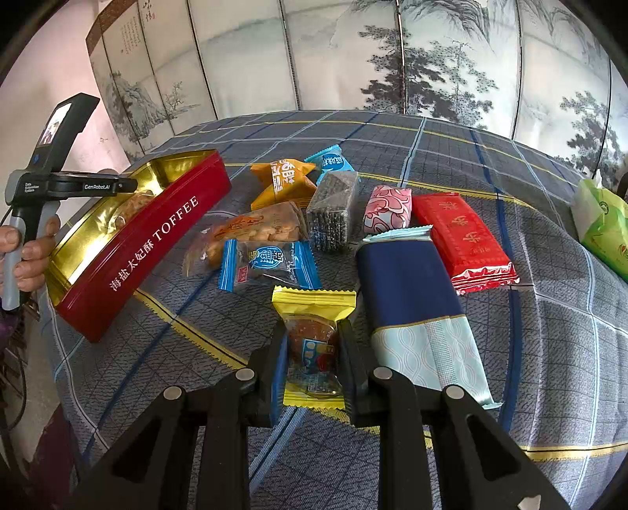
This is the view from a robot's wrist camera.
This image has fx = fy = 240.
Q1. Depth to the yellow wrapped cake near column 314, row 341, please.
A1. 10.4 centimeters

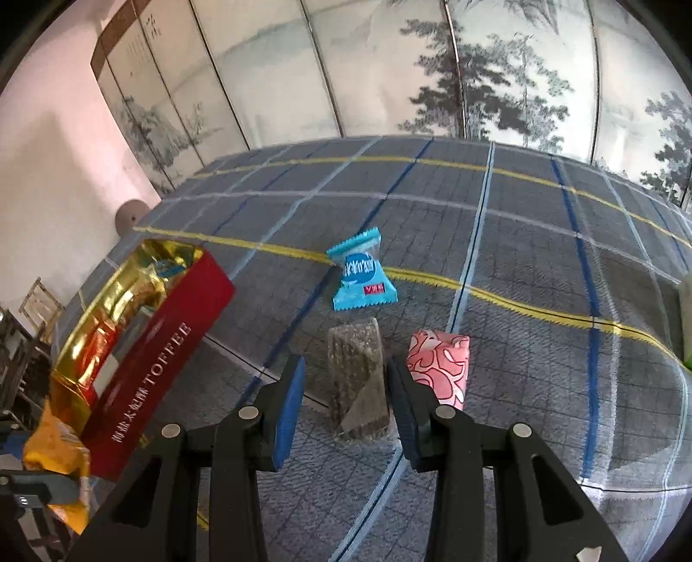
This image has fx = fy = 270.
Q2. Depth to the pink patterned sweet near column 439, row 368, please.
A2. 12.1 centimeters

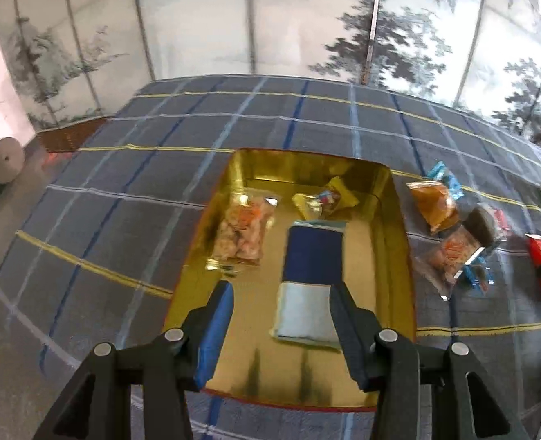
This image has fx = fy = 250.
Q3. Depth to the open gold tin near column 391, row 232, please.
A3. 22.6 centimeters

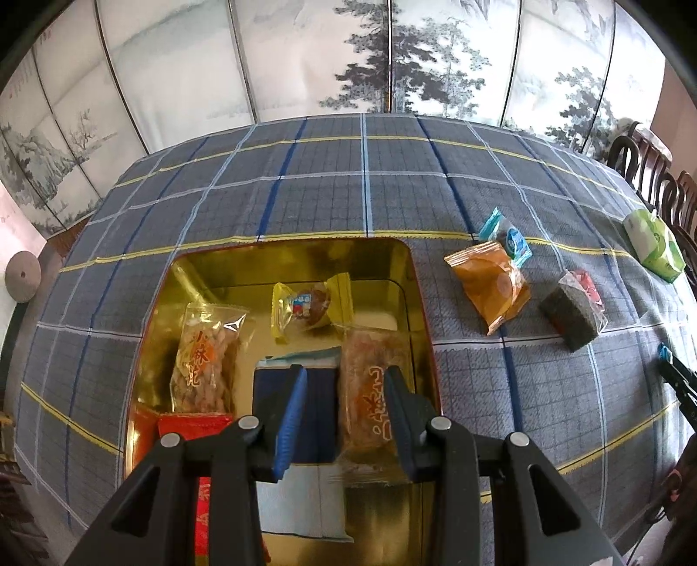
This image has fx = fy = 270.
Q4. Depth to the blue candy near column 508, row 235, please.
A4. 20.3 centimeters

